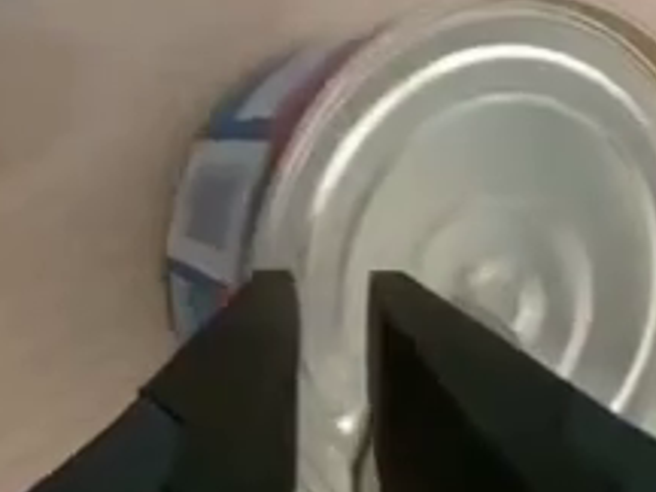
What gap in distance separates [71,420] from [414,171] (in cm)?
7.1

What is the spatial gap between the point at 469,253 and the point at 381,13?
0.197ft

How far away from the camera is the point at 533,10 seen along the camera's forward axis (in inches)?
5.21

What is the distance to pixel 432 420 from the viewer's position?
83 mm

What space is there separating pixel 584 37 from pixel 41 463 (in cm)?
10.5

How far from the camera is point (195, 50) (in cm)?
16.2

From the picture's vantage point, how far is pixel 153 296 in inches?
6.45

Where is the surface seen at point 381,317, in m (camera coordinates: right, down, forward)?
(0.005, 0.007, 0.098)

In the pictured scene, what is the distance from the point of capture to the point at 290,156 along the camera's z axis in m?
0.12

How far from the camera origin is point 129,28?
0.514 ft

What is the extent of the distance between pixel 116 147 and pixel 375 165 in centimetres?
5.0

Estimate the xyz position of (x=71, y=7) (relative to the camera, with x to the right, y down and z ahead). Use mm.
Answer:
(-41, -38, 152)

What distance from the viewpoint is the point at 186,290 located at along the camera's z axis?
15.8cm

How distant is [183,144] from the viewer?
16.3cm

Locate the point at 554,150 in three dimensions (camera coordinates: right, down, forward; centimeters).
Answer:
(3.1, -1.3, 13.9)

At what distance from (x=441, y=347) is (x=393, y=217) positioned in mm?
46

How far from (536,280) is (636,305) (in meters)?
0.02

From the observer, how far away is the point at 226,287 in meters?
0.14
